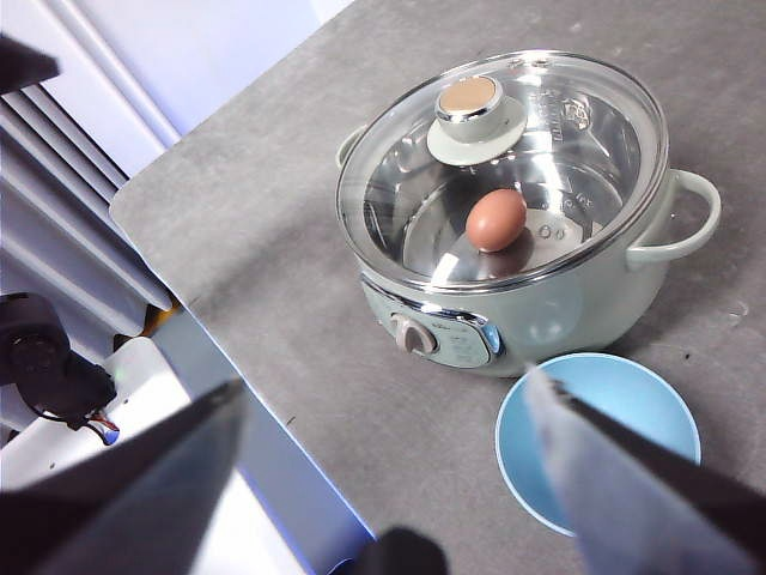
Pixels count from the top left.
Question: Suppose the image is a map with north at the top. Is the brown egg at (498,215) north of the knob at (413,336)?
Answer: yes

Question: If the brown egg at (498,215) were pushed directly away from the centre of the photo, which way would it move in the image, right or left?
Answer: right

